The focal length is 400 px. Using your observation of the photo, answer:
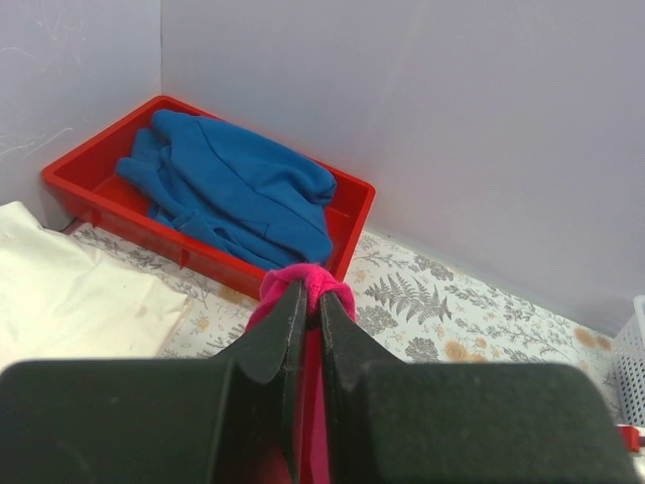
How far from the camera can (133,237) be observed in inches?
22.49

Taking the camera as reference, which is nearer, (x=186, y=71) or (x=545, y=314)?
(x=186, y=71)

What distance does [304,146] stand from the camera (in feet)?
2.321

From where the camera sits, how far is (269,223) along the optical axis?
0.570 meters

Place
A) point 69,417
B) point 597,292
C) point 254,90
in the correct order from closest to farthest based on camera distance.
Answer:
1. point 69,417
2. point 254,90
3. point 597,292

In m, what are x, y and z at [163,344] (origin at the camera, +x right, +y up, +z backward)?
(-0.179, -0.117, -0.466)

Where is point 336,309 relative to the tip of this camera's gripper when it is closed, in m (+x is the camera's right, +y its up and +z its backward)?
(0.008, 0.000, 0.035)

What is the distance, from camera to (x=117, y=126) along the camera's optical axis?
2.036 ft

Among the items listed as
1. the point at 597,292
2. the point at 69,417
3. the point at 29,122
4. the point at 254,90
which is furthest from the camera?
the point at 597,292

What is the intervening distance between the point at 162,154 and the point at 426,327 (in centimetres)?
49.9

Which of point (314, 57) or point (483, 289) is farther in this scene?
point (483, 289)

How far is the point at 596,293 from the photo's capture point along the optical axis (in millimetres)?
713

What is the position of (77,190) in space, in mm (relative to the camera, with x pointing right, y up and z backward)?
(-321, 75, -529)

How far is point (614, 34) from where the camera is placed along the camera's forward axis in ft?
1.570

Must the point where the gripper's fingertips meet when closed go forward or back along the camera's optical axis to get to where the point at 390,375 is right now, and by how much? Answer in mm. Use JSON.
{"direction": "back", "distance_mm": 111}

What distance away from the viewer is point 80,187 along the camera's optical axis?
1.750 ft

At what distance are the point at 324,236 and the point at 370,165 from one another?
0.606ft

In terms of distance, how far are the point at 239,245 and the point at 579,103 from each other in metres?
0.507

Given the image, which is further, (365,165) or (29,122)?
(365,165)

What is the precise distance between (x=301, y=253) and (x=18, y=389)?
0.516 m

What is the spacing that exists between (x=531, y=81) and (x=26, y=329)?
0.690 meters

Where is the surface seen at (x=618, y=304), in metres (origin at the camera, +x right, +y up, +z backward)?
(0.555, -0.107, -0.713)

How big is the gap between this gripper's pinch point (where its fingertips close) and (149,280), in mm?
406

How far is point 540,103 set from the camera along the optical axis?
54.9cm

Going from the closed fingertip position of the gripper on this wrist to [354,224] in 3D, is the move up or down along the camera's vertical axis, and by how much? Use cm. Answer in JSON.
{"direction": "up", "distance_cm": 5.2}

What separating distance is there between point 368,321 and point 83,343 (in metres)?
0.381

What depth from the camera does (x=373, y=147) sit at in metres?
0.669
